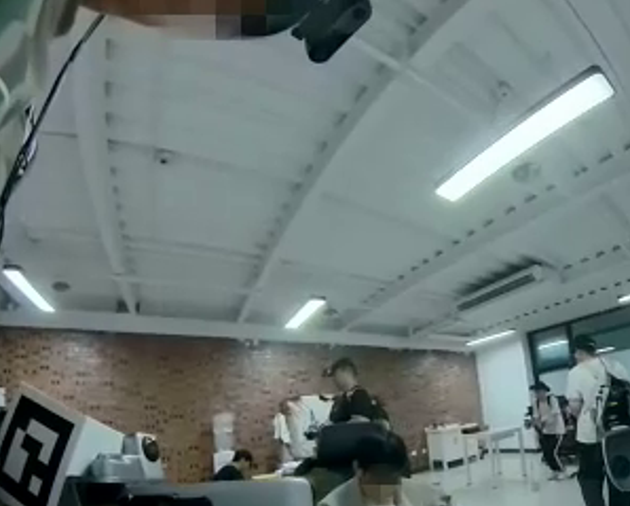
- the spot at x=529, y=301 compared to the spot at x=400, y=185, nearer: spot at x=400, y=185
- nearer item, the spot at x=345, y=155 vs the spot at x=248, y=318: spot at x=345, y=155
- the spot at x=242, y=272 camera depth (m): 4.0
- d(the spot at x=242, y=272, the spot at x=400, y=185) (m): 2.2
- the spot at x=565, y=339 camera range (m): 3.9
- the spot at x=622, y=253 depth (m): 2.8
